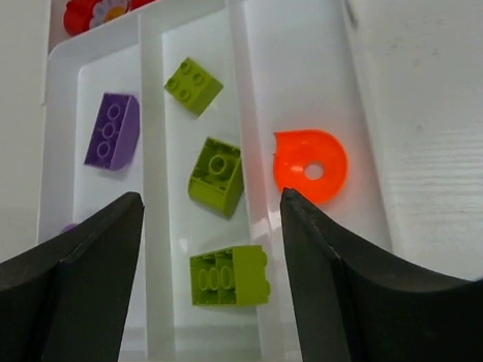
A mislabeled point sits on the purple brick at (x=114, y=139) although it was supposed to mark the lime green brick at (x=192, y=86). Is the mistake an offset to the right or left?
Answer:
Left
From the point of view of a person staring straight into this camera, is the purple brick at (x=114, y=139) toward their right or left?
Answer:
Right
